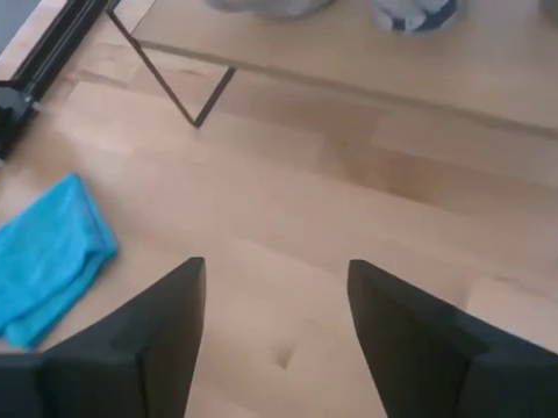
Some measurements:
**How far are the surface at [29, 256] and the surface at [302, 295] from each other?
A: 0.355 metres
B: 0.745 metres**
A

**Has the surface at [443, 42] got more than 0.1 metres of space between it and the camera?
A: Yes
B: No**
A

**Tell me which of the surface at [302, 295] and the surface at [33, 260] sits nearer to the lens.
A: the surface at [302, 295]
B: the surface at [33, 260]**
A

**What's the depth of the surface at [24, 244] in this frame?
A: 0.465 metres
B: 0.651 metres**
A

**Depth reading at the surface at [166, 78]?
A: 0.528 metres
B: 0.255 metres**
A

**how far is it the surface at [215, 223] to the surface at [443, 42]
A: 0.512 metres
B: 0.141 metres
C: 0.269 metres**
C

